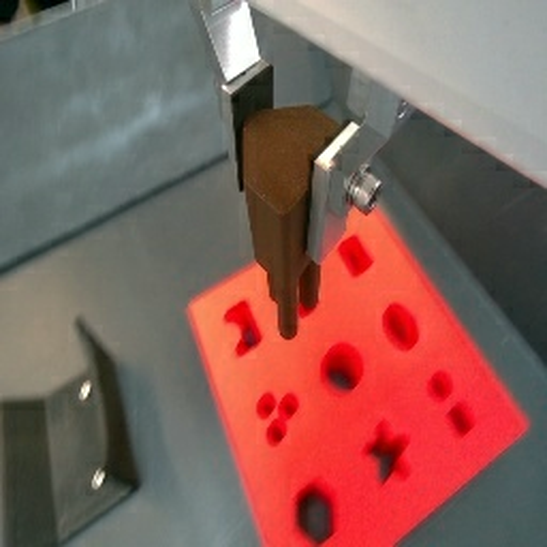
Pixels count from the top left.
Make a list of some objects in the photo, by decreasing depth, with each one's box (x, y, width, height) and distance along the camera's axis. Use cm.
- black metal bracket: [0, 318, 139, 229], 33.2 cm
- red board with holes: [188, 212, 340, 335], 28.4 cm

